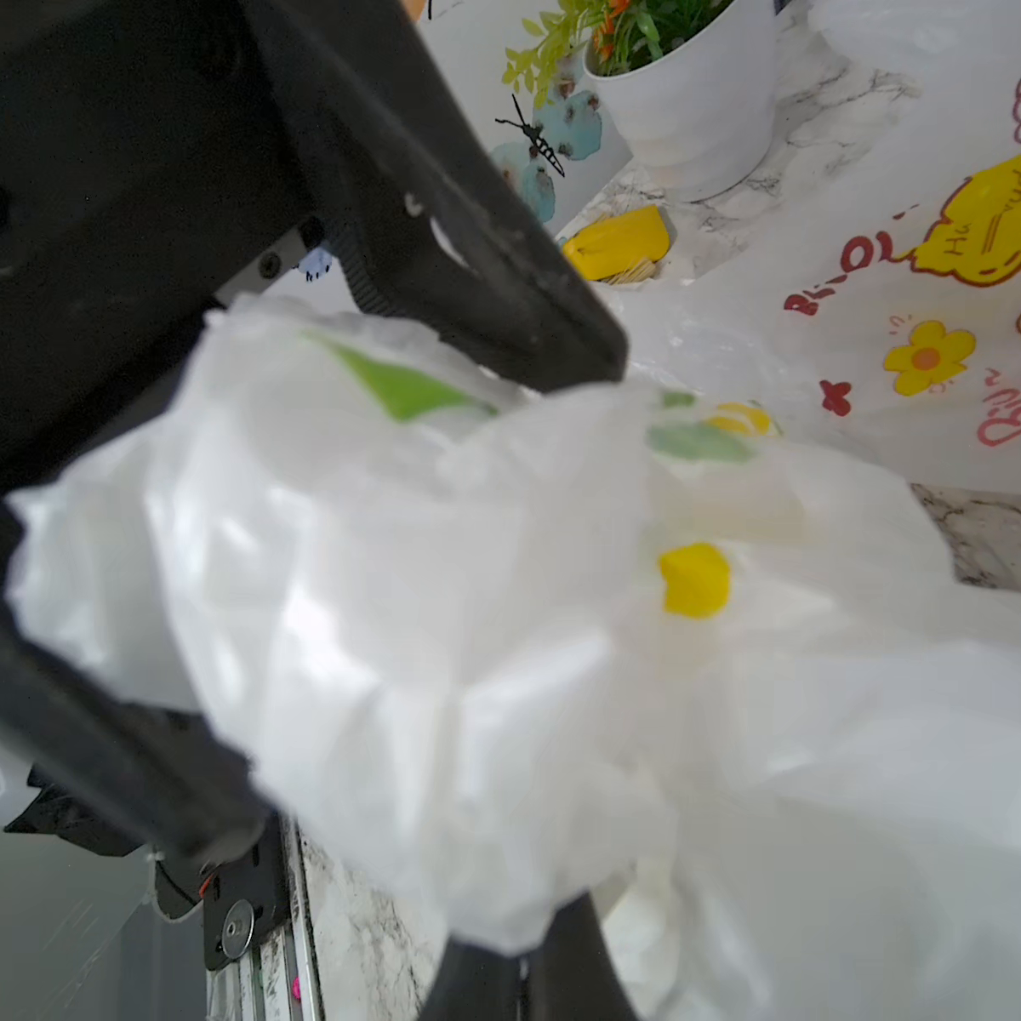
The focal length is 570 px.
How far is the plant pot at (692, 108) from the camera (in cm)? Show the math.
Actual size ≈ 10.8 cm
Opposite edges: (681, 46), (729, 187)
Size in the image = sqrt((729 - 681)^2 + (187 - 46)^2) = 149 px
Depth = focal length * actual size / size in the image = 570 * 10.8 / 149 = 41.3 cm
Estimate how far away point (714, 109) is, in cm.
38.9
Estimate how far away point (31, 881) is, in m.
0.543
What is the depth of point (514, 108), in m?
0.531
